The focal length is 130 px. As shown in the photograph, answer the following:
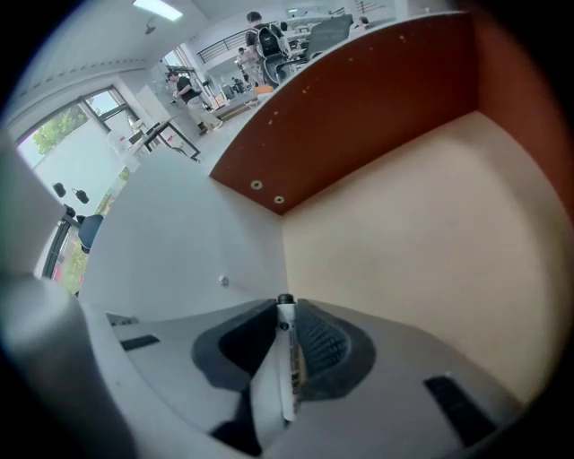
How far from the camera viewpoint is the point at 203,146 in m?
2.046

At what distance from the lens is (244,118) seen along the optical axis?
2135mm

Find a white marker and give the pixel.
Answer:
[289, 364]

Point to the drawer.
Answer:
(377, 98)
